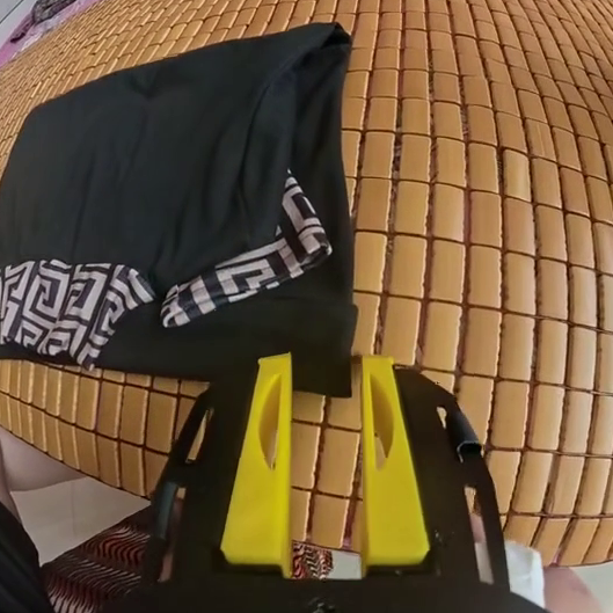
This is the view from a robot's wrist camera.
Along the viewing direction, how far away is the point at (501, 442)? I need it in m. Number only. 0.163
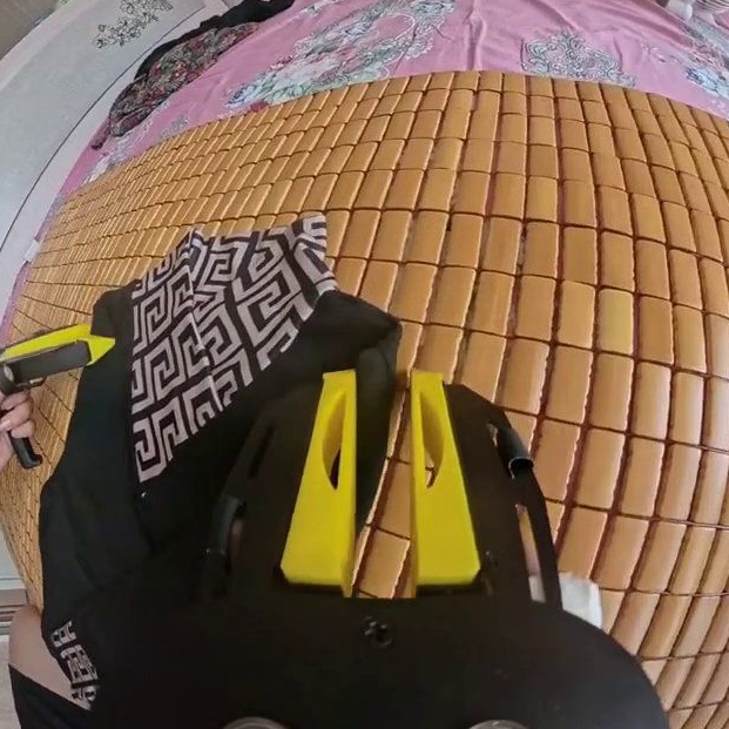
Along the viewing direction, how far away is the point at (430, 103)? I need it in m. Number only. 0.253
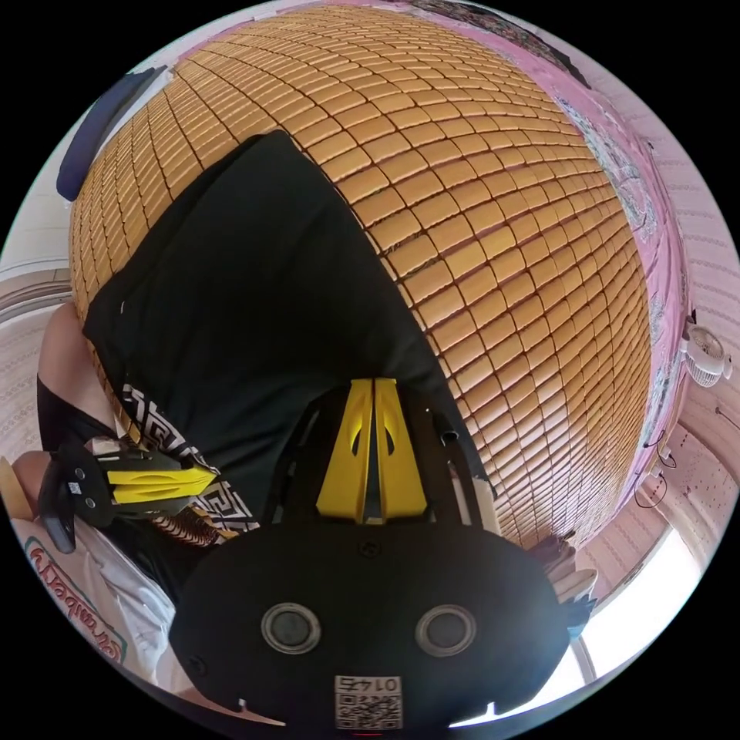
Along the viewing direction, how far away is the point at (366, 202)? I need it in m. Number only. 0.144
